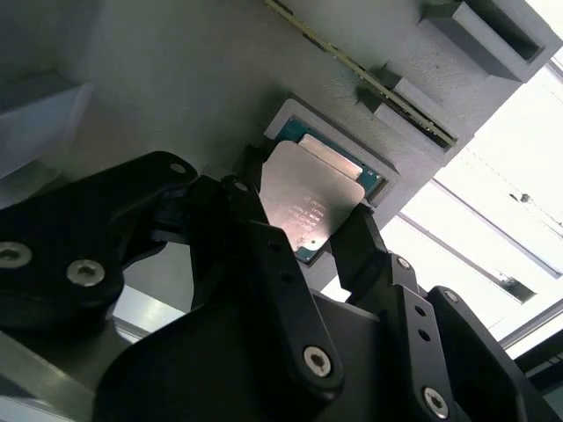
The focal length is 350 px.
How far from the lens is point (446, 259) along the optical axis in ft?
0.614

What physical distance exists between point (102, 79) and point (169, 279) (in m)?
0.103

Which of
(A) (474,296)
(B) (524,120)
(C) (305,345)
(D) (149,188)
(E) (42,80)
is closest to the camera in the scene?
(C) (305,345)

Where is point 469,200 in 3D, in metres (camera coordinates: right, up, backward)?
(0.093, 0.004, -0.170)

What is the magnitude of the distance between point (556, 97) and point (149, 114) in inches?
6.77

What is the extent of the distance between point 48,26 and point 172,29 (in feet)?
0.153

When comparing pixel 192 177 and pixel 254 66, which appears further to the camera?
pixel 254 66

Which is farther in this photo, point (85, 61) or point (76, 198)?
point (85, 61)

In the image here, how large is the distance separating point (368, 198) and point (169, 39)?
0.332 ft

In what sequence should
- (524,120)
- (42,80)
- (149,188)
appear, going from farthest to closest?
1. (524,120)
2. (42,80)
3. (149,188)

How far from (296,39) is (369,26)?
0.027 m

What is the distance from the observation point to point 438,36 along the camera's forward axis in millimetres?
128

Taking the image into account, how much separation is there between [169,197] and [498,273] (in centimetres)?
18.4

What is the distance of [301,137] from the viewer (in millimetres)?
137

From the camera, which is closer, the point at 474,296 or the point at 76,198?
the point at 76,198

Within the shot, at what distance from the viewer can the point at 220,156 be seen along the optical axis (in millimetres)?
153

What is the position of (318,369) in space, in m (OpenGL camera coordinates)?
(0.007, -0.028, -0.060)

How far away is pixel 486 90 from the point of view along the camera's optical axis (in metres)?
0.136

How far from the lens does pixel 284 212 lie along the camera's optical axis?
5.83 inches

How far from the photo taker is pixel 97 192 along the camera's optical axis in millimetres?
82

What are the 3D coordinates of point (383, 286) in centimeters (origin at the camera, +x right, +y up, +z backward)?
(3.2, -2.4, -10.9)

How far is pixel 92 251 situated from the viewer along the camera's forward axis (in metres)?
0.067

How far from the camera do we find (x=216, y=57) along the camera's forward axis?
5.24 inches
